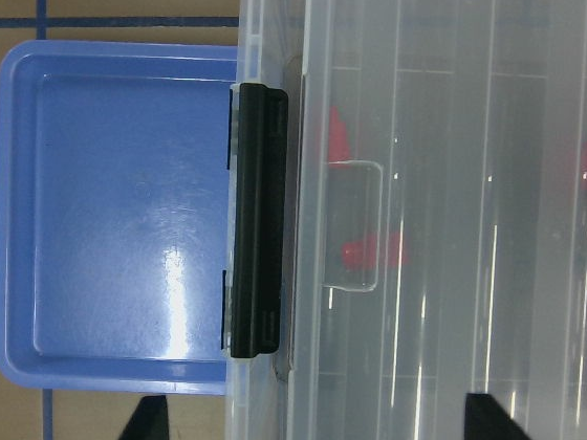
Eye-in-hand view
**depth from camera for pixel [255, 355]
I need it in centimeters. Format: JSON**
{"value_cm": 31.2}

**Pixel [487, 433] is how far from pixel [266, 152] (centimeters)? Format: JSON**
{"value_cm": 22.1}

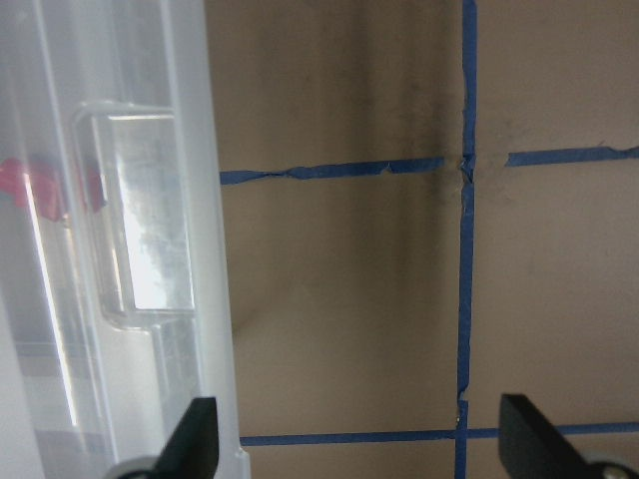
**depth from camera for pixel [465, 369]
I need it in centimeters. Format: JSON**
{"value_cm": 39.1}

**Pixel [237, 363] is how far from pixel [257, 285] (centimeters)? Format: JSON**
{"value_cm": 7.5}

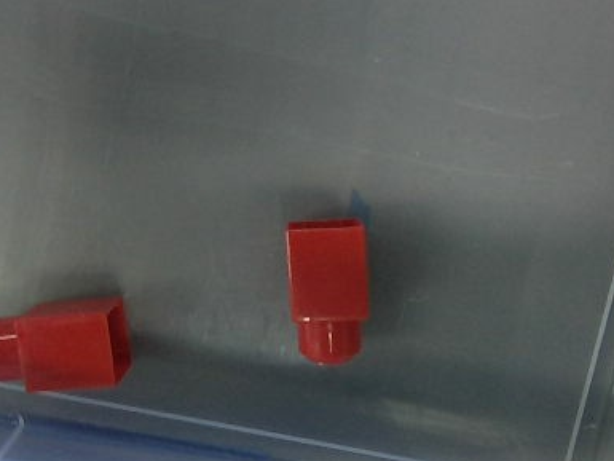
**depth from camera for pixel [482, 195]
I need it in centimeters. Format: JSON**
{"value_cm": 32.2}

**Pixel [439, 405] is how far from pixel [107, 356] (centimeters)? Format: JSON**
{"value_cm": 14.8}

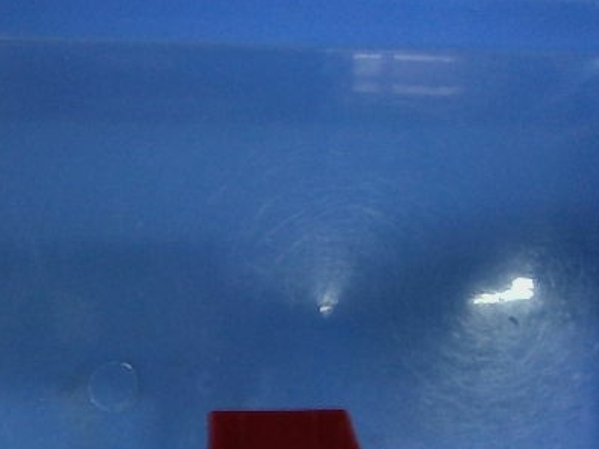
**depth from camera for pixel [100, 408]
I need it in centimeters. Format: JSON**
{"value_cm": 21.6}

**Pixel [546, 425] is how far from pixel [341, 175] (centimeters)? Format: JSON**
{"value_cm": 11.4}

